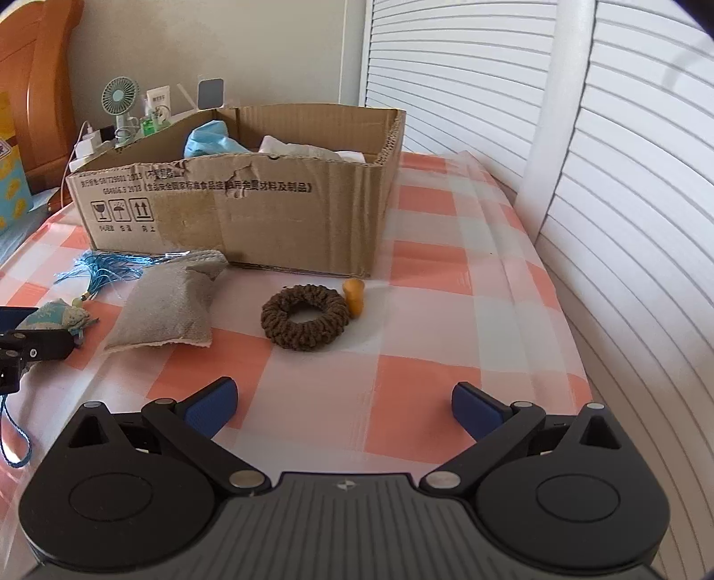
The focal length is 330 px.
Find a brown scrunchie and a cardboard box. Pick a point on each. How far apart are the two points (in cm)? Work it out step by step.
Brown scrunchie: pixel (308, 335), depth ≈ 16.8 cm
Cardboard box: pixel (308, 214), depth ≈ 18.3 cm
Gap across the image ≈ 6.7 cm
Depth gap = 18.3 − 16.8 = 1.5 cm
Straight-line distance = √(gap across the image² + depth gap²) = √(6.7² + 1.5²) = 6.9 cm
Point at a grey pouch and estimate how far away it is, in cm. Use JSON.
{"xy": [169, 300], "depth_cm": 15.9}
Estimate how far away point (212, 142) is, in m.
0.266
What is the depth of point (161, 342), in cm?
14.9
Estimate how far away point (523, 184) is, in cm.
32.1
